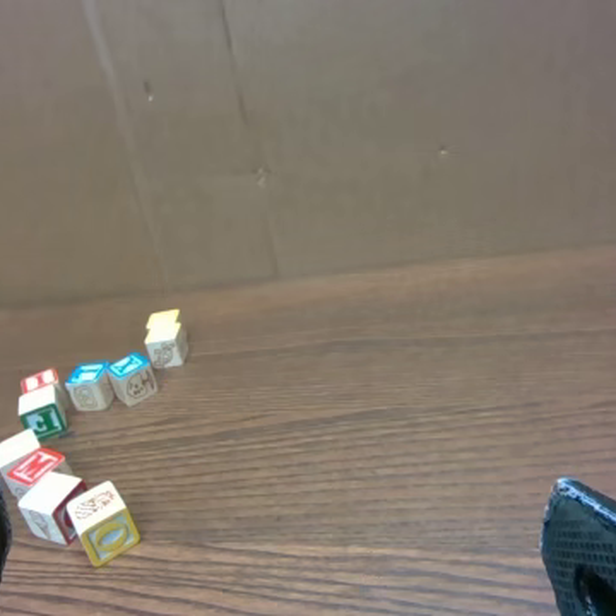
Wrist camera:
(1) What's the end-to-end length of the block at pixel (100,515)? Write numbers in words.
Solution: Four centimetres
